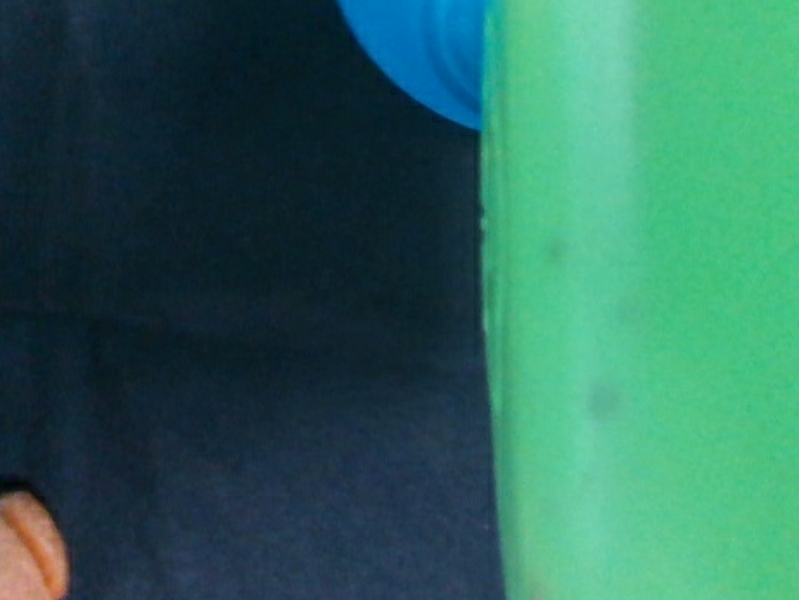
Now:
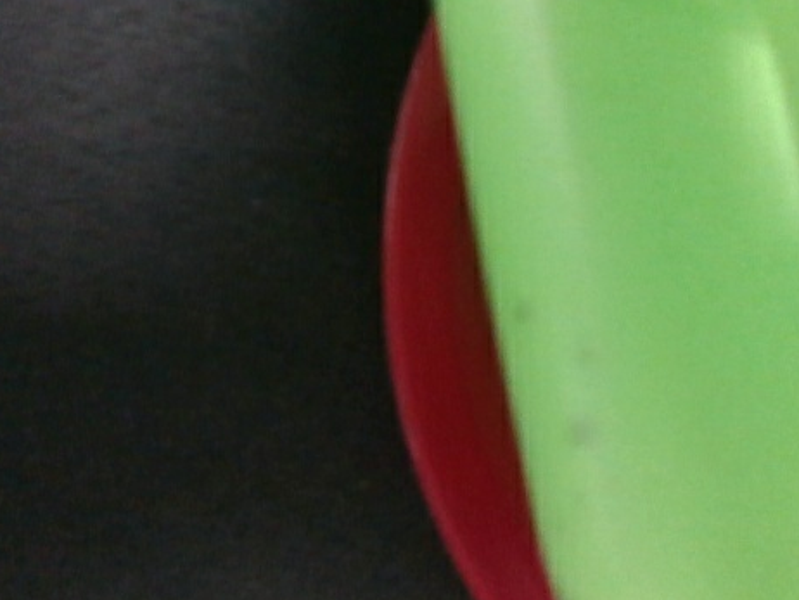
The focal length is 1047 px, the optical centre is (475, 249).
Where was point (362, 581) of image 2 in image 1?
out of view
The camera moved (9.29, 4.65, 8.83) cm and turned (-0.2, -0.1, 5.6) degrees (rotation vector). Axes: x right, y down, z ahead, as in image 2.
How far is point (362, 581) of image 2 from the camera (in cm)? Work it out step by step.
In image 1: out of view, so can't triangulate
Estimated depth ~ 17.2 cm
